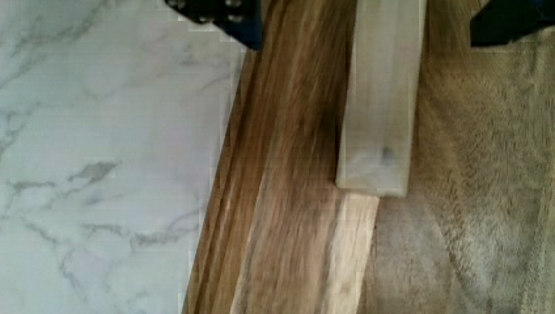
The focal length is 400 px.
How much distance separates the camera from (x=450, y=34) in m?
0.210

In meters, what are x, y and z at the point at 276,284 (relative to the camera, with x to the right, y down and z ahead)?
(-0.004, 0.071, 0.217)

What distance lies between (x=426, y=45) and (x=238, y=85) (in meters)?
0.104

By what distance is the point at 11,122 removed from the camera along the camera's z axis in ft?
0.933

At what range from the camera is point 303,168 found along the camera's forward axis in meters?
0.221

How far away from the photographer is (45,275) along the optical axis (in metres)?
0.264

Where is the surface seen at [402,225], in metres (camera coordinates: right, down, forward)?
(0.061, 0.037, 0.206)

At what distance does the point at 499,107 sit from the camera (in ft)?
0.664

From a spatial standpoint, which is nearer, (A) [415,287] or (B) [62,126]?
(A) [415,287]

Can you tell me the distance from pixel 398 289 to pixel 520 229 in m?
0.065

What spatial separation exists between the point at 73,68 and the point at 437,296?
26.7 cm

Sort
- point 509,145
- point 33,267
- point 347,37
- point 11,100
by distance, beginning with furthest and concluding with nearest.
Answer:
point 11,100
point 33,267
point 347,37
point 509,145

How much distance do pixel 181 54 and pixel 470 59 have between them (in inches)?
6.76

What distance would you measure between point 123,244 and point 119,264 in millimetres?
13

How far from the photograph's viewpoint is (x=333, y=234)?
0.701ft

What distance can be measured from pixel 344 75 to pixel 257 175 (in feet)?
0.242

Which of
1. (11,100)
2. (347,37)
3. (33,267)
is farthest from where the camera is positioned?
(11,100)

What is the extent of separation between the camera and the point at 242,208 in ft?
0.739

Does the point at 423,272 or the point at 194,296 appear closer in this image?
the point at 423,272

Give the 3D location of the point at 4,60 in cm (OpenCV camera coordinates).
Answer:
(-20.2, -6.7, 29.2)

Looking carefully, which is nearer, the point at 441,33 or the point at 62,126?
the point at 441,33

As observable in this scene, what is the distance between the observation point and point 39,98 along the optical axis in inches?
11.09

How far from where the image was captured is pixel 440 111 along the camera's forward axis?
0.208 meters
